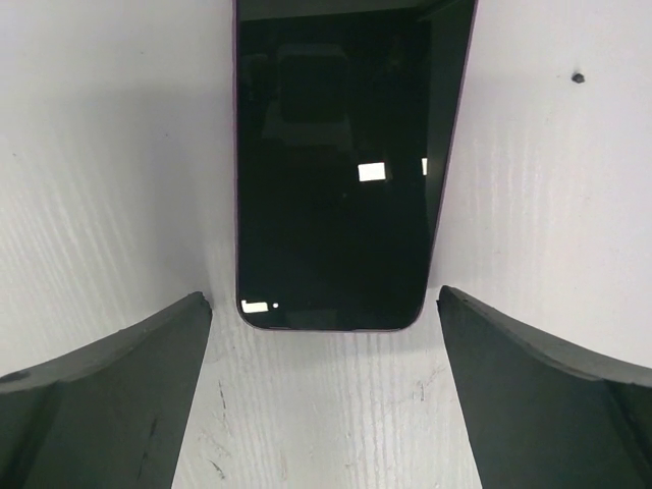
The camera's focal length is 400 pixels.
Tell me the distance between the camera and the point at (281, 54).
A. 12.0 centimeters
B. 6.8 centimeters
A.
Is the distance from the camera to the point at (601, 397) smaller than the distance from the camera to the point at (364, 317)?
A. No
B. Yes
B.
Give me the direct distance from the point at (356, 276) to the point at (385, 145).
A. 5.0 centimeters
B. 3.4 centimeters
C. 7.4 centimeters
A.
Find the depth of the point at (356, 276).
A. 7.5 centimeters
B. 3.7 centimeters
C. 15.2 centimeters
C.
